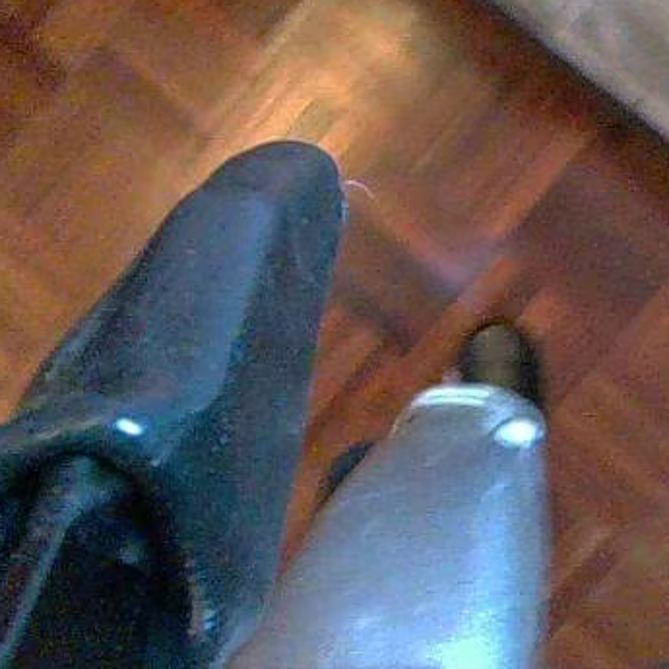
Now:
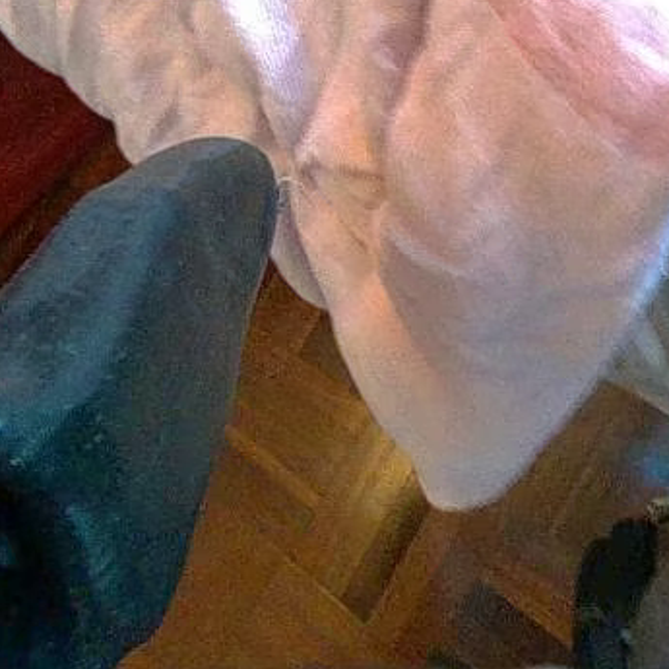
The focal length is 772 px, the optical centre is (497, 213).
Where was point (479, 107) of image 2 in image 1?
out of view
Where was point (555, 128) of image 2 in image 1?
out of view
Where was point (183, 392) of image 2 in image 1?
on the gripper
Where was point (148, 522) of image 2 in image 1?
on the gripper
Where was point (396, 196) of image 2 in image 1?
out of view
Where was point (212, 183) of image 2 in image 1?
on the gripper
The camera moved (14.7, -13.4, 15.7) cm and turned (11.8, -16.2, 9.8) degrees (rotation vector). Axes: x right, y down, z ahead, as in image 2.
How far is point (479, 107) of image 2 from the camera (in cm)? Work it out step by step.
Match in image 1: out of view, so can't triangulate
Depth ≈ 8.8 cm
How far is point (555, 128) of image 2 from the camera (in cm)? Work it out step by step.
Match in image 1: out of view, so can't triangulate
Depth ≈ 8.2 cm
